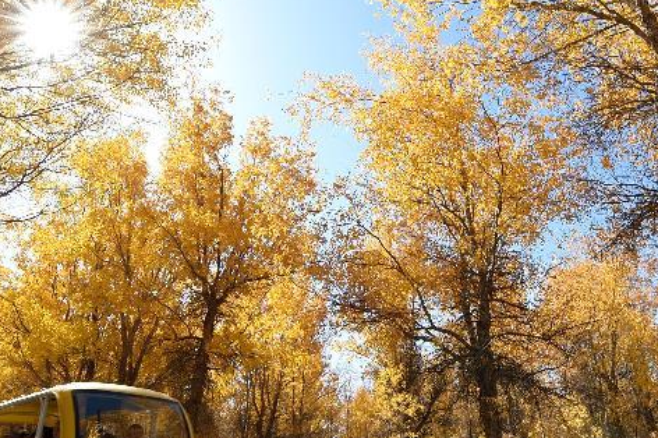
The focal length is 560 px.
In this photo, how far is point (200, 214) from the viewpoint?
579 inches

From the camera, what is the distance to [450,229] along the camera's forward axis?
10.5 metres

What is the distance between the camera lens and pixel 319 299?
38.2 feet

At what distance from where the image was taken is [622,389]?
799 inches

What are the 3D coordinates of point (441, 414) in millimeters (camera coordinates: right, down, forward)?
(2603, 4538, 12653)

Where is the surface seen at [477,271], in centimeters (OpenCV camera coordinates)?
(266, 95, 990)

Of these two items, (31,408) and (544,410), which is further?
(544,410)

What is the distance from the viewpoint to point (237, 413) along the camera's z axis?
22.5 m

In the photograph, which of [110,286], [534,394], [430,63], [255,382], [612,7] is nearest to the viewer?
[612,7]

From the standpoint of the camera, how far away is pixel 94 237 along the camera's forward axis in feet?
51.8

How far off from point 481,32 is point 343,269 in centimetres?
520

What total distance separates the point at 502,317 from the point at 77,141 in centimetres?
736

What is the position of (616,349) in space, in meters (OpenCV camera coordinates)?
(10.32, 4.70, 19.54)

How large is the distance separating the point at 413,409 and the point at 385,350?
56.5 inches

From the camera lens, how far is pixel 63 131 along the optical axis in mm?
6826

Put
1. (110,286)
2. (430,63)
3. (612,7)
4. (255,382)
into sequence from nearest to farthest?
(612,7), (430,63), (110,286), (255,382)

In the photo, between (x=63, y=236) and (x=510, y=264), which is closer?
(x=510, y=264)

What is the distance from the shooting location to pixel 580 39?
7.05 meters

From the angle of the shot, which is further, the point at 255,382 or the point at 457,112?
the point at 255,382

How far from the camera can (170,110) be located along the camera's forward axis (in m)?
8.21

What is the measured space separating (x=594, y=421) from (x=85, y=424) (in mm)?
16242

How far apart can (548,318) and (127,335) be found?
509 inches

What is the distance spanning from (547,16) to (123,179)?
13.2 meters
